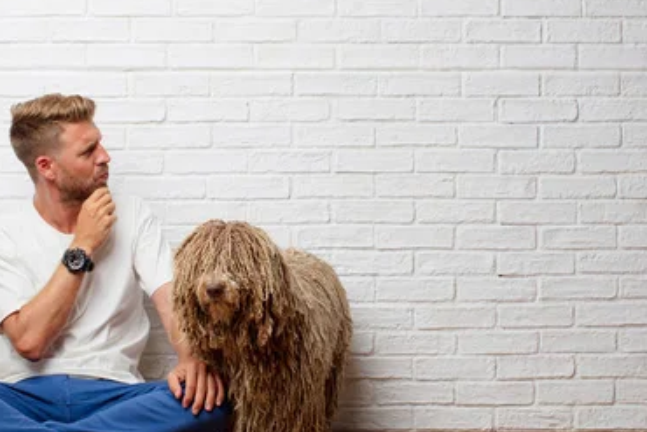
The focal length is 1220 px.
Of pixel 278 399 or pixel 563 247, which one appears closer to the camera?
pixel 278 399

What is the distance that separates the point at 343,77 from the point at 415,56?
23 cm

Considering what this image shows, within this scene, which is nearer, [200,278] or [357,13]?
[200,278]

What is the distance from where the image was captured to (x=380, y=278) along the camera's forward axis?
12.2 ft

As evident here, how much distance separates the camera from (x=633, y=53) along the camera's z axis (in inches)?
149

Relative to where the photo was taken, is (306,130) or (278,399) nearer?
(278,399)

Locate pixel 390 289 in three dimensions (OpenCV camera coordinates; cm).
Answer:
(20, 22, 373)

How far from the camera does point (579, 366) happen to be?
3.77m

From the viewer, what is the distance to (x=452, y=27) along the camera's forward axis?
12.3 feet

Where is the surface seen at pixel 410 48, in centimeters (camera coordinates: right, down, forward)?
(26, -51, 374)

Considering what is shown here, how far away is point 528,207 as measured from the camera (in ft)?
12.4

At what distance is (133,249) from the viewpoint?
11.1 feet

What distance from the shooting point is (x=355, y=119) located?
3.72 metres

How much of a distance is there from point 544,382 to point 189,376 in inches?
50.0

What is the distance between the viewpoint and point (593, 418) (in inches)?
148

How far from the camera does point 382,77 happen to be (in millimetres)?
3724

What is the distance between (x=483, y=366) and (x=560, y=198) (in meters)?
0.57

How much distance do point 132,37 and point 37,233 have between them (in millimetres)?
709

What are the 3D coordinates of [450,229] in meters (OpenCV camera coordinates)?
(0.39, 0.04, 3.75)

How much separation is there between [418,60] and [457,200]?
0.44 meters

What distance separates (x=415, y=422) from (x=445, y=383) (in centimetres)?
15
